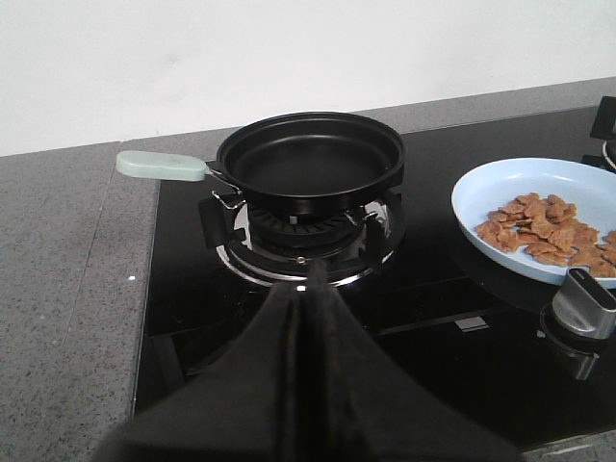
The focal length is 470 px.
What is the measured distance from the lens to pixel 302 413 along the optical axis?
86mm

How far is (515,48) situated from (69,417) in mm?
711

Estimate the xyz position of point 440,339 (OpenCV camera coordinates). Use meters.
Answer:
(0.095, 0.094, 0.343)

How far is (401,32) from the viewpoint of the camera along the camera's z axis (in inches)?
25.68

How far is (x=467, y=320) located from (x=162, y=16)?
0.489m

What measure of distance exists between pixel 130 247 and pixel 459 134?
0.424m

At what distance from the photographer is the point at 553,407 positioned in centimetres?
29.6

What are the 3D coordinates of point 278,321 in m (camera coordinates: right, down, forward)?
(-0.006, 0.023, 0.096)

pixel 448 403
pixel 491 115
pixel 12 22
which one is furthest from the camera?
pixel 491 115

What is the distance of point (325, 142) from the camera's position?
1.553ft

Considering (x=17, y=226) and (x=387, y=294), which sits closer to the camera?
(x=387, y=294)

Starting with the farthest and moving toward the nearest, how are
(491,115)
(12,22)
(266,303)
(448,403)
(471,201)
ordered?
(491,115) → (12,22) → (471,201) → (448,403) → (266,303)

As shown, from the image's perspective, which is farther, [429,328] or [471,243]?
[471,243]

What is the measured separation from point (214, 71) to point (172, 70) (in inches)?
2.08

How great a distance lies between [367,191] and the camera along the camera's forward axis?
1.162 feet

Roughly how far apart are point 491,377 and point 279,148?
275mm

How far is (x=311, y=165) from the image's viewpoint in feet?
1.474

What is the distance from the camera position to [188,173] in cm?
35.0

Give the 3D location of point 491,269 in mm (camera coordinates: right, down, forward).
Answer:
(155, 51, 402)

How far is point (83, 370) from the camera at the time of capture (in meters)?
0.342

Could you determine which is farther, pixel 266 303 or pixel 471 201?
pixel 471 201

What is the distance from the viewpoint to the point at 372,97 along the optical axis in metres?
0.699

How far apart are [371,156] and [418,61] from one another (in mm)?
307
